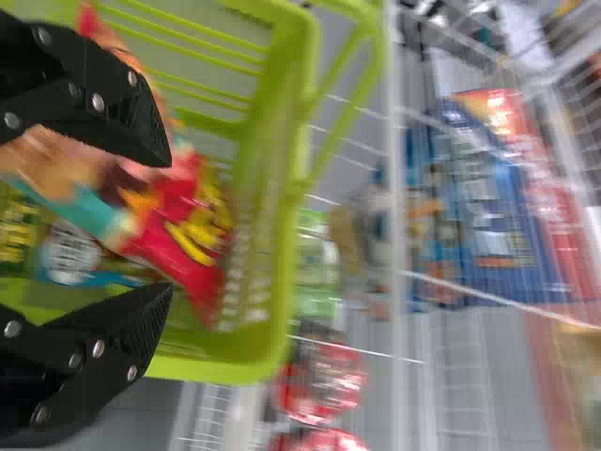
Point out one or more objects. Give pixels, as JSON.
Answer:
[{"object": "red snack bag", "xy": [192, 241]}, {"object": "teal-and-green pack", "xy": [70, 254]}]

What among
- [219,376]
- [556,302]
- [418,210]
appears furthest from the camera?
[418,210]

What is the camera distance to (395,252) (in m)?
0.261

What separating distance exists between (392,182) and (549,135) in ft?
0.995

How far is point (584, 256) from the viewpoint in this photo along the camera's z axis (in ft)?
1.264

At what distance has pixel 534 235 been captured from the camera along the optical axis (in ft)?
1.267

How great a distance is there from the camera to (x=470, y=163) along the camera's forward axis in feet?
1.399

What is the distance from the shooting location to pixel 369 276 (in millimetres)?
472

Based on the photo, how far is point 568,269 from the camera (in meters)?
0.376

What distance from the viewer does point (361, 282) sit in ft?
1.588

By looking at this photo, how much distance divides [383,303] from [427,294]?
74 mm

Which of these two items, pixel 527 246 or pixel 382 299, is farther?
pixel 382 299

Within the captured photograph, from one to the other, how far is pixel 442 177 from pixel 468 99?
0.364ft

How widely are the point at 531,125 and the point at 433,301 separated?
249 millimetres

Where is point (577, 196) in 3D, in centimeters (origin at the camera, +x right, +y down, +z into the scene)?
(30.5, -3.0, 41.0)

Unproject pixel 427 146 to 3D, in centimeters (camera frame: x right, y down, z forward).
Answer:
(15.6, -9.8, 46.8)

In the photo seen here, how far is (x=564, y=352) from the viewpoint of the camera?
29.7cm

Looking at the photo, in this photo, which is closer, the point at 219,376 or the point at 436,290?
the point at 219,376
